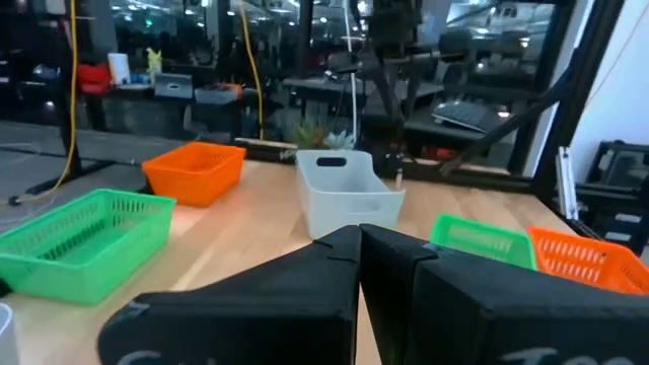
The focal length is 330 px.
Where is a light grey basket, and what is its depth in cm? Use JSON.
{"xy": [348, 198], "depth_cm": 44.3}
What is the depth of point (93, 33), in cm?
254.5
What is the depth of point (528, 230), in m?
0.433
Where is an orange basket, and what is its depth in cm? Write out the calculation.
Position in the image: (193, 173)
Edge pixels: (142, 166), (238, 179)
Apparent span = sqrt((238 - 142)^2 + (179 - 166)^2) = 97 px
Actual span ≈ 16.7 cm
Distance = focal length * actual span / apparent span = 330 * 16.7 / 97 = 56.8 cm
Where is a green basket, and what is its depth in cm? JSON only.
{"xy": [73, 252], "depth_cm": 39.3}
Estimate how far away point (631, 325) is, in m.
0.035
